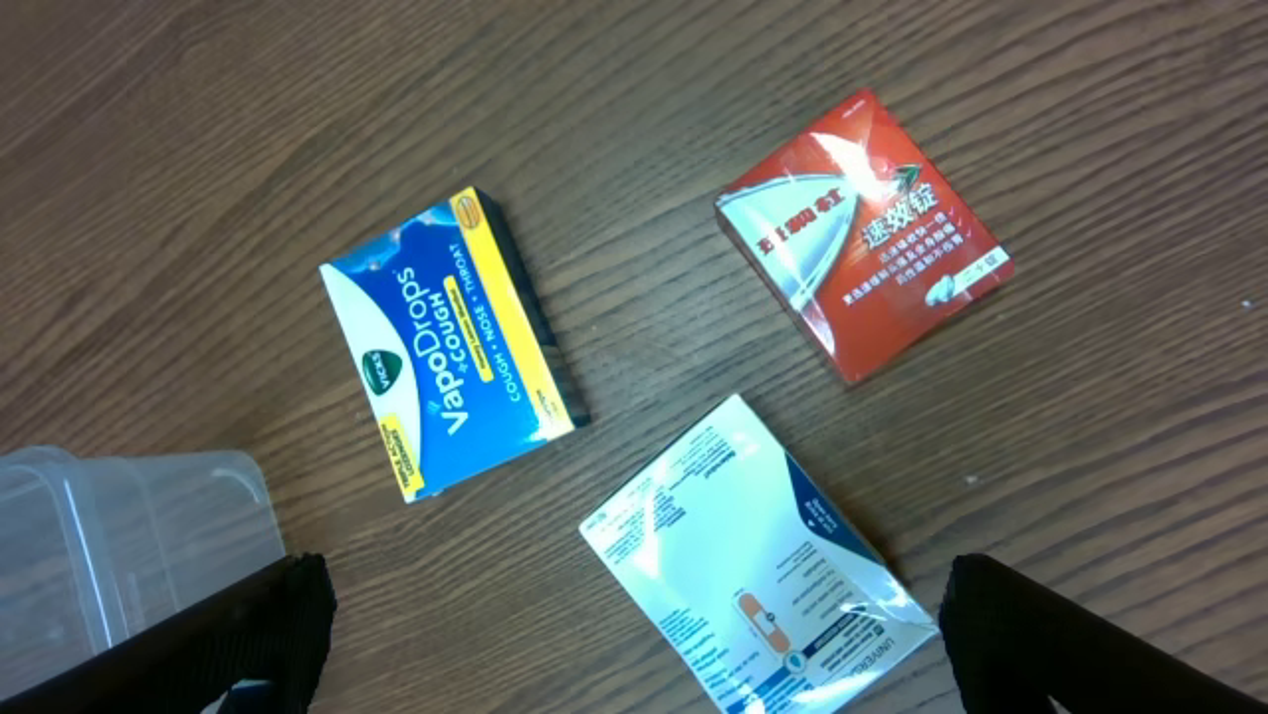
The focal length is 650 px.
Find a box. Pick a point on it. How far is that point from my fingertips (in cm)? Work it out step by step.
Where the fingertips would meet: pixel (627, 590), depth ≈ 9.5 cm
Box: pixel (446, 330), depth ≈ 26.8 cm
Forward = object depth - fingertip depth = 26.8 - 9.5 = 17.3 cm
Right of the fingertips ≈ -7.6 cm
Down from the fingertips ≈ -4.5 cm
Distance = sqrt(forward^2 + right^2 + down^2) = sqrt(17.3^2 + (-7.6)^2 + (-4.5)^2) = 19.4 cm
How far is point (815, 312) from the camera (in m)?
0.236
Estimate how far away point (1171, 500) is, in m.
0.236
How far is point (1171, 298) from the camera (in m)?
0.238
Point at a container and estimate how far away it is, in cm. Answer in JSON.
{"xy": [133, 534], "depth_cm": 22.2}
